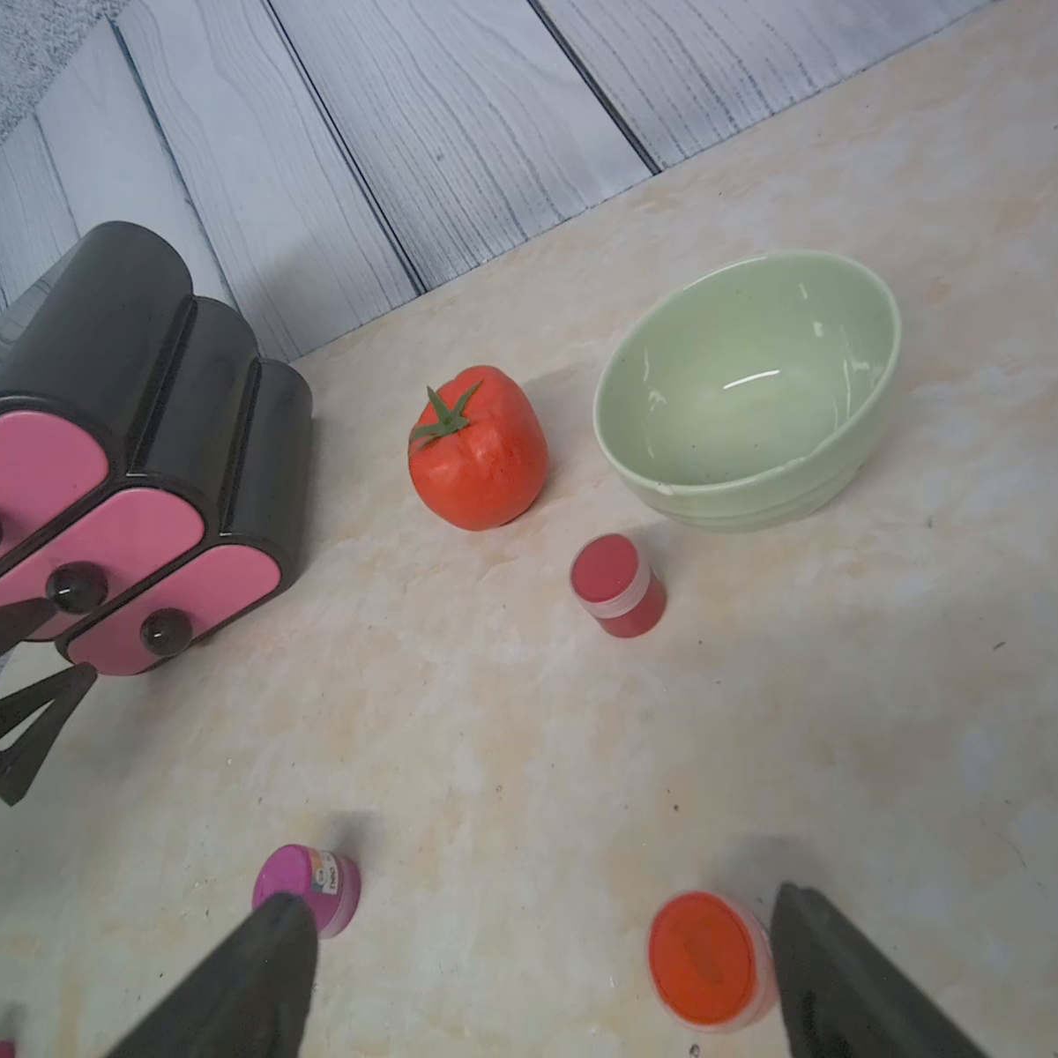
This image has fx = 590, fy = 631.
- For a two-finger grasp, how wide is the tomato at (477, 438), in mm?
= 70
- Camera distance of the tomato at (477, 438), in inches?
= 11.4
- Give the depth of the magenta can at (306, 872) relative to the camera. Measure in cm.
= 24.9
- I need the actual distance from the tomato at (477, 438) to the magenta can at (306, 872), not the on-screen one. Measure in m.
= 0.194
